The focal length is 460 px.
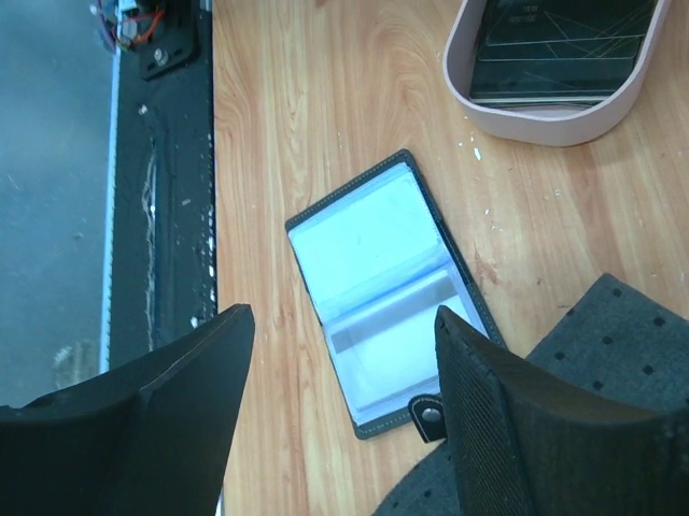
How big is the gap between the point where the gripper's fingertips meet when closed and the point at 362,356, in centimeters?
14.3

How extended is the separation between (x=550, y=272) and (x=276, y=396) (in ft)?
0.638

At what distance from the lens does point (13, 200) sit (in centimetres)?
52.9

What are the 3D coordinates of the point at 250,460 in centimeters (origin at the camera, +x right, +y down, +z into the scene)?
(-6.4, 13.9, 31.8)

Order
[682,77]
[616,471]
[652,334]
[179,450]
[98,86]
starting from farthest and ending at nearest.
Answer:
[98,86]
[682,77]
[652,334]
[179,450]
[616,471]

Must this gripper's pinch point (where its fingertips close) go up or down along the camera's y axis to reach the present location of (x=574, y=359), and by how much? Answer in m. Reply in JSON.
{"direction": "down", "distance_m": 0.031}

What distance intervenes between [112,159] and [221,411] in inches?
16.28

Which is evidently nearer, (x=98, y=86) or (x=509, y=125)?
(x=509, y=125)

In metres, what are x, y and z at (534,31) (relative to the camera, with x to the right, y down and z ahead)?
(0.111, -0.132, 0.264)

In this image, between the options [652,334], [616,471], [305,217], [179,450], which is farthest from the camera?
[305,217]

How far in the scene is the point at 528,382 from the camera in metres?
0.085

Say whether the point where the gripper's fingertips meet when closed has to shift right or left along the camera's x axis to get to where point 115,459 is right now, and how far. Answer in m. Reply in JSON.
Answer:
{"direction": "left", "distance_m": 0.032}

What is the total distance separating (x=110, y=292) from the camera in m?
0.417

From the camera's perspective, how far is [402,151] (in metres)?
0.304

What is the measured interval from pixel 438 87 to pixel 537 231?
0.392ft

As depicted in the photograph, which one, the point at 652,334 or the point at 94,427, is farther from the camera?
the point at 652,334

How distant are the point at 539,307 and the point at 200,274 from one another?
255 millimetres

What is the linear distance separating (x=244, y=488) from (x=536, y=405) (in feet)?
0.974

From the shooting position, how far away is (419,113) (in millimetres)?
310

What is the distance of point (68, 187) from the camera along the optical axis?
48.2 cm

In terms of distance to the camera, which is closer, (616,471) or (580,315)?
(616,471)

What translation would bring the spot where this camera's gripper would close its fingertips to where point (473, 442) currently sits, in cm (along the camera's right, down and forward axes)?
(2.9, 2.1, -5.0)

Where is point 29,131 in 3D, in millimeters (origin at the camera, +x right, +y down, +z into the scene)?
(-366, -147, 543)

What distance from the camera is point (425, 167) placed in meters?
0.300

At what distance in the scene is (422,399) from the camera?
0.229m

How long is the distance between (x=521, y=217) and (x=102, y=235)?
372 millimetres

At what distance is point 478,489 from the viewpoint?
94 mm
